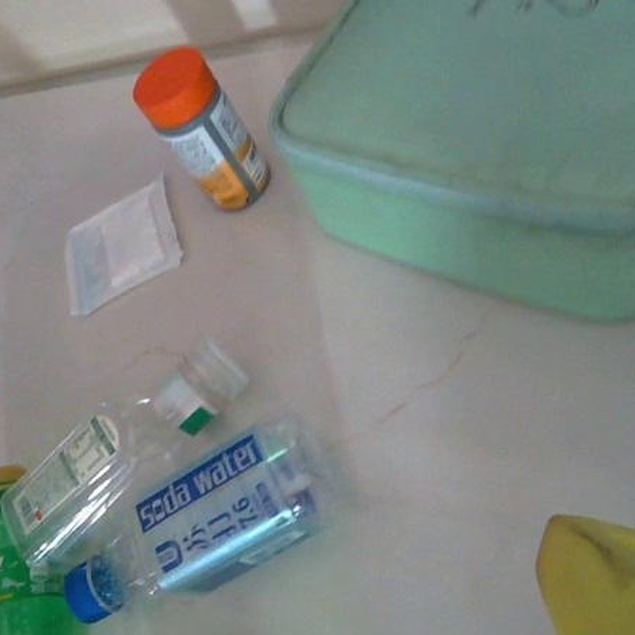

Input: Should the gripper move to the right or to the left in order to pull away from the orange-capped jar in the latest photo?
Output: right
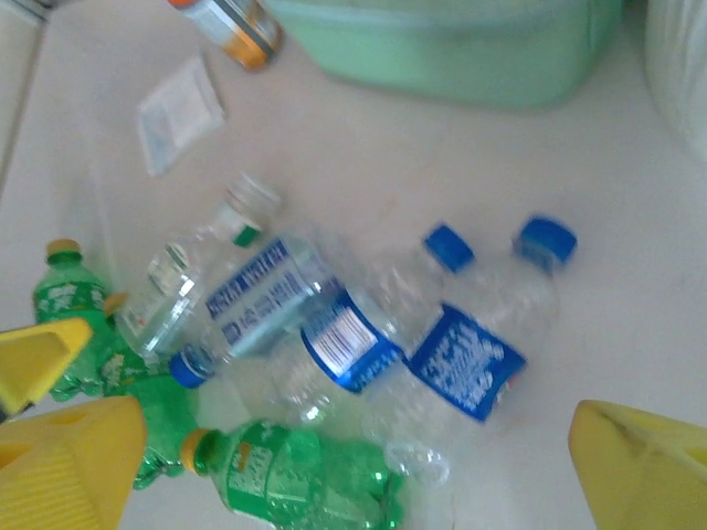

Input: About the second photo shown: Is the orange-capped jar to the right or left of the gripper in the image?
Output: left
